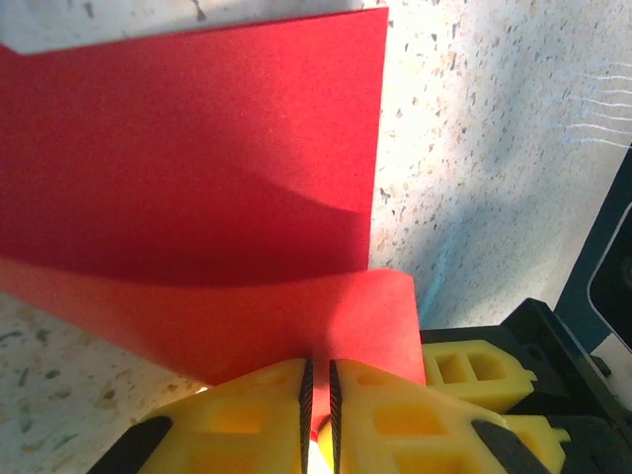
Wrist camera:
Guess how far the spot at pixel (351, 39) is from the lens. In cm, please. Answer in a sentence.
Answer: The spot at pixel (351, 39) is at a depth of 7.8cm.
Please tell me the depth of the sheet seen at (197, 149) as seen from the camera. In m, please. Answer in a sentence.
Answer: The sheet seen at (197, 149) sits 0.062m from the camera.
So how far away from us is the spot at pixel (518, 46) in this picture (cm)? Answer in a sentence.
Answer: The spot at pixel (518, 46) lies at roughly 13.9cm from the camera.
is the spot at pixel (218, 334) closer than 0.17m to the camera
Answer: Yes.
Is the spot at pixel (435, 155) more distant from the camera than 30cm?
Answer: No.
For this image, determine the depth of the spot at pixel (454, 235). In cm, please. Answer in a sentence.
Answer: In camera coordinates, the spot at pixel (454, 235) has a depth of 16.2cm.
